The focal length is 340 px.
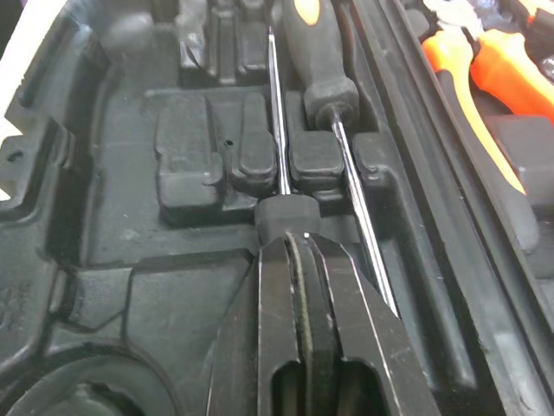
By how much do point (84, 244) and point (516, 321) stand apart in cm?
14.2

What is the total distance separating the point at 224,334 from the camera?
6.5cm

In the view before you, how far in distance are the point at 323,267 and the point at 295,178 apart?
0.178 feet

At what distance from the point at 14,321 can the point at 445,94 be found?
0.550 ft

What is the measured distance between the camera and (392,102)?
13.3 centimetres

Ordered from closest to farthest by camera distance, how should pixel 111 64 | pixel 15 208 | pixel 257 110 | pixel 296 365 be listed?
pixel 296 365 < pixel 15 208 < pixel 257 110 < pixel 111 64

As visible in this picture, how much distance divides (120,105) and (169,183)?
6.9 centimetres

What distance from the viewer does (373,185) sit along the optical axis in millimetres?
123

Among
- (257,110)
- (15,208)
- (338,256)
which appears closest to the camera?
(338,256)

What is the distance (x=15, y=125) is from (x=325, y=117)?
0.119 m

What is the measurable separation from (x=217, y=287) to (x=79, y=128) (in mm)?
95

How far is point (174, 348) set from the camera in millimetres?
95

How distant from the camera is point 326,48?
0.489 ft

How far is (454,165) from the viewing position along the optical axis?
118 millimetres

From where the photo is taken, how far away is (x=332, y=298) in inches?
2.59

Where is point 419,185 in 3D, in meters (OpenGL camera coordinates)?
(0.049, 0.007, -0.115)

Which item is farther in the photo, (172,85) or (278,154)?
(172,85)

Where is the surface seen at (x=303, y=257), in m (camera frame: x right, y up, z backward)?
(0.007, -0.013, -0.083)

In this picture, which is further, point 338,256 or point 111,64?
point 111,64

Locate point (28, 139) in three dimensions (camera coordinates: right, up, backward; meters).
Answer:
(-0.090, 0.024, -0.123)

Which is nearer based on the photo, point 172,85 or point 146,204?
point 146,204

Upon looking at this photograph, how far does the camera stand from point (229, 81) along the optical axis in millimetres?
166

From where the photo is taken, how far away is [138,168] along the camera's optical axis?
0.145 metres
